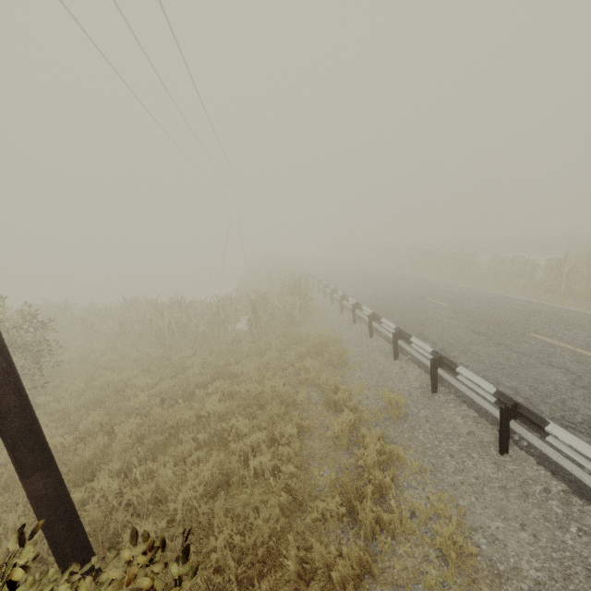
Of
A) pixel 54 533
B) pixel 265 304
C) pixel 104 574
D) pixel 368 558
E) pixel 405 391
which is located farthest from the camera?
pixel 265 304

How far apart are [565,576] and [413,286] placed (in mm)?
15677

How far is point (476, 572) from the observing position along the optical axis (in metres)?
3.32

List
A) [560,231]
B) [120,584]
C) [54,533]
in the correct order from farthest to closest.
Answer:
[560,231]
[54,533]
[120,584]

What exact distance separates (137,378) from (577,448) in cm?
978

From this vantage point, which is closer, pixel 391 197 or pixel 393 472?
pixel 393 472

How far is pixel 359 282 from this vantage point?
2153 centimetres

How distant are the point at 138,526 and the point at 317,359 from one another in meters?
5.92

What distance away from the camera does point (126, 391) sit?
27.0 feet

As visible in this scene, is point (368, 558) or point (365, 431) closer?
point (368, 558)

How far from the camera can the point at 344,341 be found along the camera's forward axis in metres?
10.9

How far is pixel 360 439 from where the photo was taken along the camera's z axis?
208 inches

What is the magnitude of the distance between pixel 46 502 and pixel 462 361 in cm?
849

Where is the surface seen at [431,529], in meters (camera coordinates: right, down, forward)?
(1.77, 3.04, 3.84)

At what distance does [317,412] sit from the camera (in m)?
6.62

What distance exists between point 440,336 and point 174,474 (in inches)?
331

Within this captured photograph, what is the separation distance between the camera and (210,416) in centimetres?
704

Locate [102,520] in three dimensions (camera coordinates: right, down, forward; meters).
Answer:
(-2.72, 3.16, 4.16)

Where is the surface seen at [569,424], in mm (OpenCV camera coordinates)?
(4778, 2248, 5156)

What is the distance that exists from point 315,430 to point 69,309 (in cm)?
1692

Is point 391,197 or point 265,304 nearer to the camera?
point 265,304

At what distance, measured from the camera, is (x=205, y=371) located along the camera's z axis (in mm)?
9250
